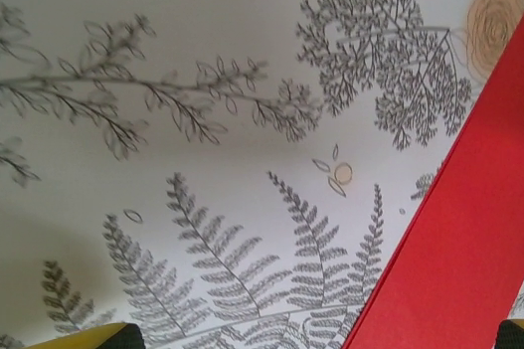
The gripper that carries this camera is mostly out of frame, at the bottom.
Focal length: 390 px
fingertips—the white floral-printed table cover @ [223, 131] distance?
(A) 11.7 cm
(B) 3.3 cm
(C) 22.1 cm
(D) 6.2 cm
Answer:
D
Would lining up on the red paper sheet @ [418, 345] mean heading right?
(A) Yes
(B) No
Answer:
A
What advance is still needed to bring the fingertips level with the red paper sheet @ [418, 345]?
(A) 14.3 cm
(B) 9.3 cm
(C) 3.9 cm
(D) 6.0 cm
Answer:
D
